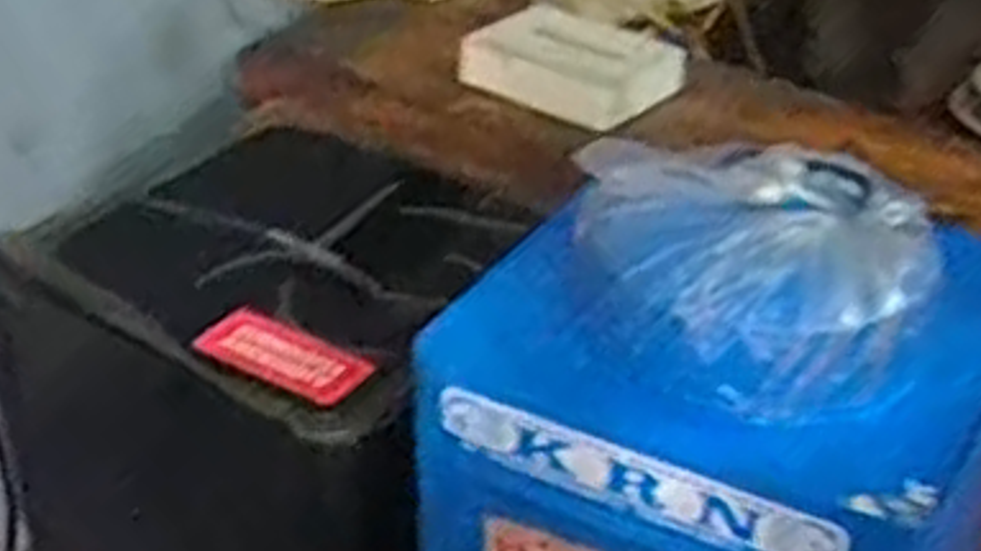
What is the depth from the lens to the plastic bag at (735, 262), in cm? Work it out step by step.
Opposite edges: (575, 241), (940, 243)
Physical size across the view ≈ 15.7 cm
Size in pixels = sqrt((940 - 575)^2 + (243 - 241)^2) = 365 px
Focal length ≈ 1490 px
Distance from the camera = focal length * physical size / size in pixels = 1490 * 15.7 / 365 = 64.1 cm
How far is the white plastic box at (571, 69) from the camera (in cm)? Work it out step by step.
Opposite edges: (463, 38), (674, 96)
Physical size across the view ≈ 14.0 cm
Size in pixels = sqrt((674 - 463)^2 + (96 - 38)^2) = 219 px
Distance from the camera = focal length * physical size / size in pixels = 1490 * 14.0 / 219 = 95.3 cm
